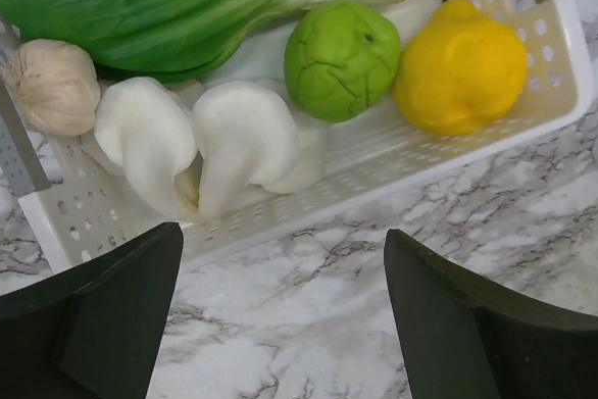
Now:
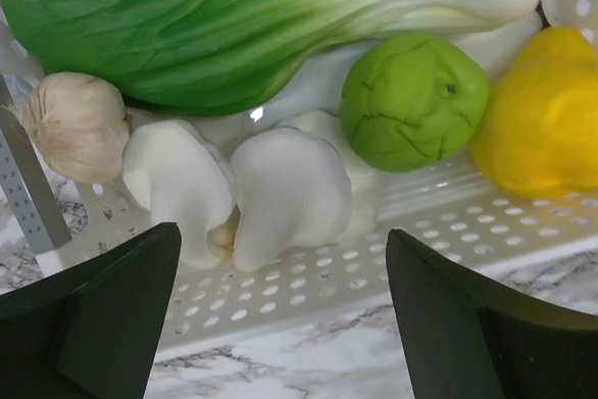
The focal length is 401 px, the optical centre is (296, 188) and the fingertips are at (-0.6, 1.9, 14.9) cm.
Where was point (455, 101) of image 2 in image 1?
[372, 47]
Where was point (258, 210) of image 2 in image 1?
[218, 155]
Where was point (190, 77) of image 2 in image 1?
[152, 41]
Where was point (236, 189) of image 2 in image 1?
[198, 135]
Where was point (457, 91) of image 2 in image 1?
[374, 39]
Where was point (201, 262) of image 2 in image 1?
[169, 207]
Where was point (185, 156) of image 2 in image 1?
[151, 108]
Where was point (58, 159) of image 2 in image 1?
[38, 110]
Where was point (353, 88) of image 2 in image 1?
[292, 48]
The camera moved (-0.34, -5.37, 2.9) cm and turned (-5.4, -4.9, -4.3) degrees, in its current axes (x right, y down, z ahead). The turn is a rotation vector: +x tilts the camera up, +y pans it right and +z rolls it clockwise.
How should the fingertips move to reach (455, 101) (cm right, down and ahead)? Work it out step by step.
Match in image 1: (372, 47)
Lens distortion: small
Without the rotation = (372, 47) rotated by (5.4, 4.9, 4.3) degrees = (424, 7)
Disparity in y = 7 - 101 = -94 px
Pixels from centre = 7 - 188 = -181 px
Depth = (focal length * move down - pixels from centre * move ahead) / disparity = (401 * (-5.37) - (-181) * 2.9) / (-94) = (-2153.37 - (-524.9)) / (-94) = -1628.47 / (-94) = 17.3 cm
Right of the camera = (x - centre x) * depth / focal length = (455 - 296) * 17.3 / 401 = 6.9 cm
Down from the camera = (y - centre y) * depth / focal length = (101 - 188) * 17.3 / 401 = -3.8 cm
From the fingertips = (right, down, depth) - fingertips = (6.9, -3.8, 17.3) - (-0.6, 1.9, 14.9) = (7.5, -5.7, 2.4) cm
Between the fingers? no
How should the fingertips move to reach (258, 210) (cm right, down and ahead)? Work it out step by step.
Match in image 1: (218, 155)
Lens distortion: small
Without the rotation = (218, 155) rotated by (5.4, 4.9, 4.3) degrees = (256, 113)
Disparity in y = 113 - 210 = -97 px
Pixels from centre = 113 - 188 = -75 px
Depth = (focal length * move down - pixels from centre * move ahead) / disparity = (401 * (-5.37) - (-75) * 2.9) / (-97) = (-2153.37 - (-217.5)) / (-97) = -1935.87 / (-97) = 20.0 cm
Right of the camera = (x - centre x) * depth / focal length = (258 - 296) * 20.0 / 401 = -1.9 cm
Down from the camera = (y - centre y) * depth / focal length = (210 - 188) * 20.0 / 401 = 1.1 cm
From the fingertips = (right, down, depth) - fingertips = (-1.9, 1.1, 20.0) - (-0.6, 1.9, 14.9) = (-1.3, -0.8, 5.1) cm
Between the fingers? no
